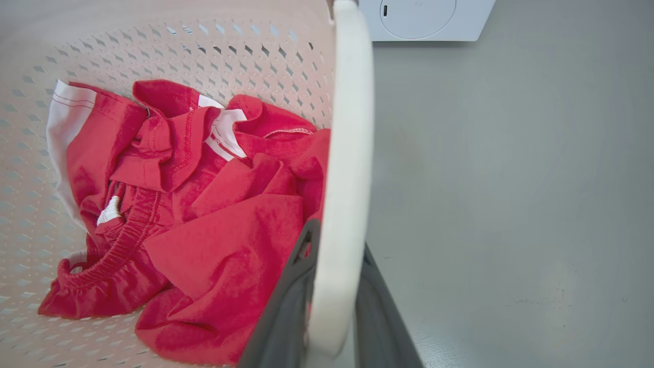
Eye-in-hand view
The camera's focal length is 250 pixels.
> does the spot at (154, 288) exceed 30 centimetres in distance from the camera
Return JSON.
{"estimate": false}
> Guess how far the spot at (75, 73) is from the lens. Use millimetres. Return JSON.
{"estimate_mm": 179}
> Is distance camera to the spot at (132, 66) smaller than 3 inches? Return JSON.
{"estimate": false}
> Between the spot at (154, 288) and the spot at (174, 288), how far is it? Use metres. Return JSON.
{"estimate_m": 0.018}
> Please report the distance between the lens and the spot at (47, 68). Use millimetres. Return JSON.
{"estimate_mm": 166}
